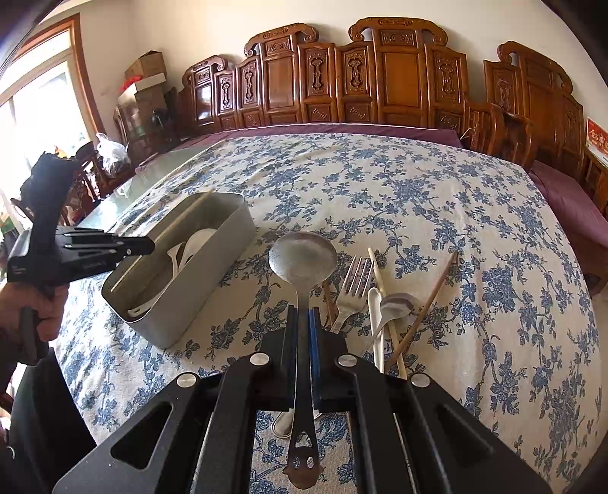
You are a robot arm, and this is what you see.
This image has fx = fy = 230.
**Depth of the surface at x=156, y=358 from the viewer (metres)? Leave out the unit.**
0.196

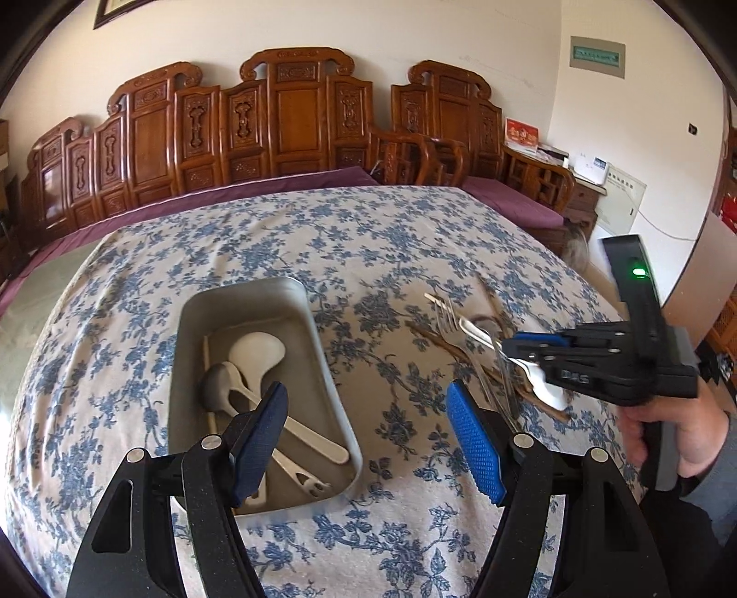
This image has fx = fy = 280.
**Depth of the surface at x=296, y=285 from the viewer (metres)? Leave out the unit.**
0.268

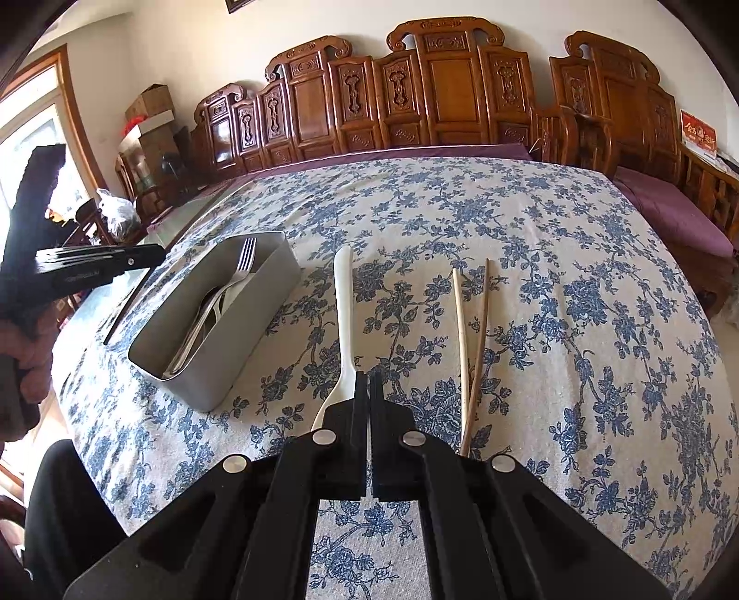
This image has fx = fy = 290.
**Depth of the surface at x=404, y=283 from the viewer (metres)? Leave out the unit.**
0.284

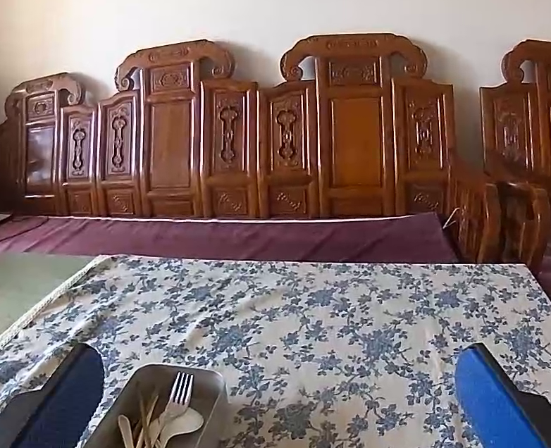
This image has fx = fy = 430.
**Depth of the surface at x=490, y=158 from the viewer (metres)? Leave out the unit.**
1.376

